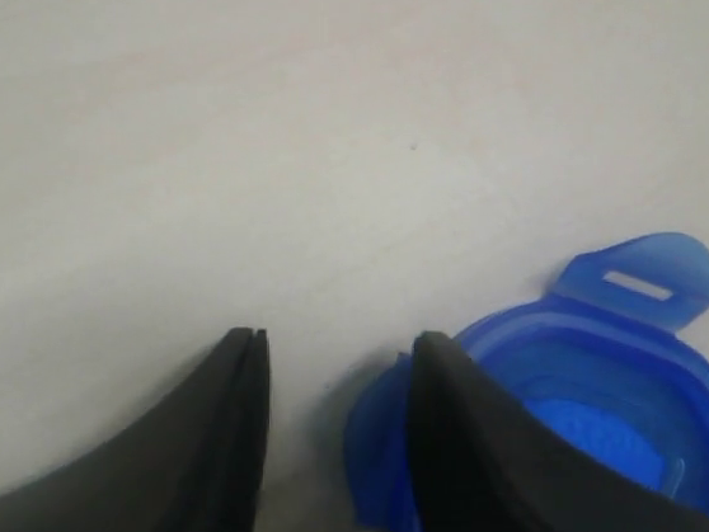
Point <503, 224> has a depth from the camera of 15 cm.
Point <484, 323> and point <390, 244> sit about 3 cm from each other.
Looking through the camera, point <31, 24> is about 14 cm away.
